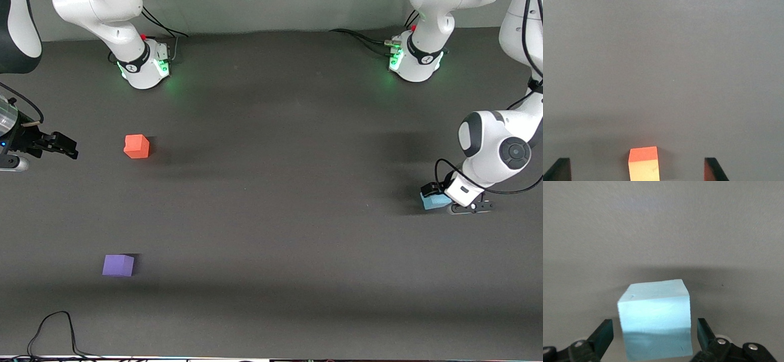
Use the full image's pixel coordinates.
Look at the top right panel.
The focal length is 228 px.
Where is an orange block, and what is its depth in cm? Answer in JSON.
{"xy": [645, 168], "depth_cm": 46.9}
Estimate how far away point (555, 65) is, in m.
0.488
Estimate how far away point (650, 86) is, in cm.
49.7
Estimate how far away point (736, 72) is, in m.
0.492
